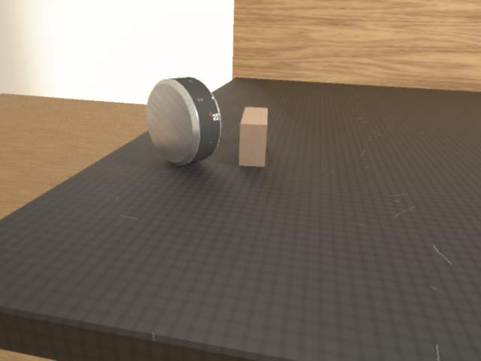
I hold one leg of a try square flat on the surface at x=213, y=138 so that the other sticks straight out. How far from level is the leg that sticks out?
12 deg.
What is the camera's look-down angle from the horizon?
23 deg.
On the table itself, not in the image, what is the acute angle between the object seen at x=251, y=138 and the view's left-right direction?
86 deg.
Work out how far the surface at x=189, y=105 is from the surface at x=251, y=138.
0.072 metres.
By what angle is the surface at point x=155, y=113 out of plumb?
0 deg.
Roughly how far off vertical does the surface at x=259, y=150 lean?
0 deg.
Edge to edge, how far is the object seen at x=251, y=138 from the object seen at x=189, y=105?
0.019 metres.
